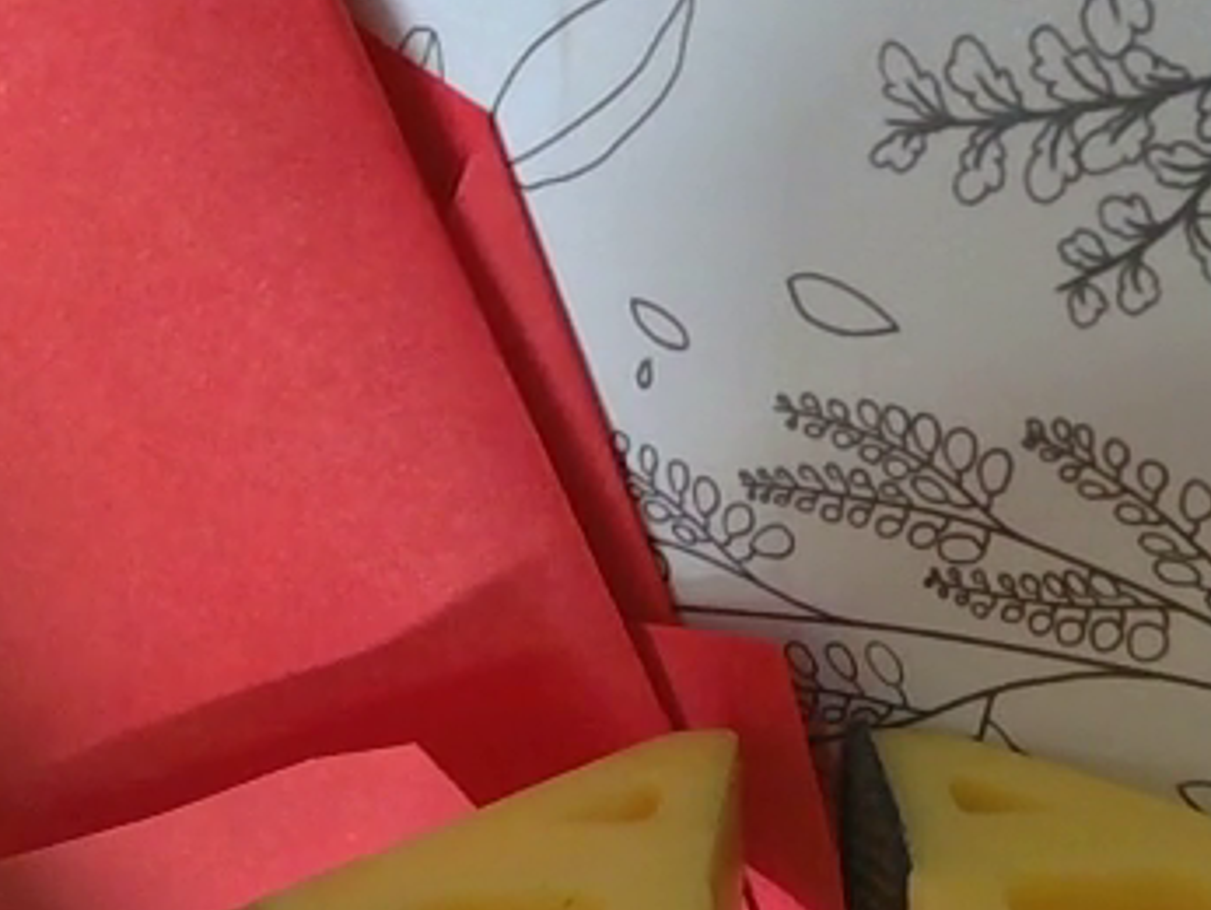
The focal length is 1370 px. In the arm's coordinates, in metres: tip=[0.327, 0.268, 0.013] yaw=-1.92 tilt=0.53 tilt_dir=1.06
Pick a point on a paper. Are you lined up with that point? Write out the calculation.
Paper: at (15, 232)
Where the gripper would land: (808, 785)
Gap right in the picture ~ -0.060 m
Gap up in the picture ~ 0.033 m
Picture right, in the arm's axes = (cos(yaw), sin(yaw)) = (cos(-1.92), sin(-1.92)) = (-0.342, -0.940)
Picture up, in the arm's axes = (-sin(yaw), cos(yaw)) = (0.940, -0.342)
Move = gap right * picture right + gap up * picture up = -0.060 * (-0.342, -0.940) + 0.033 * (0.940, -0.342) = (0.052, 0.045) m
Goal = tip + move = (0.327, 0.268) + (0.052, 0.045) = (0.379, 0.313) m
Distance to move = sqrt(0.052**2 + 0.045**2) = 0.069 m
Lined up (within 0.02 m)? 0.069 >= 0.02, so no
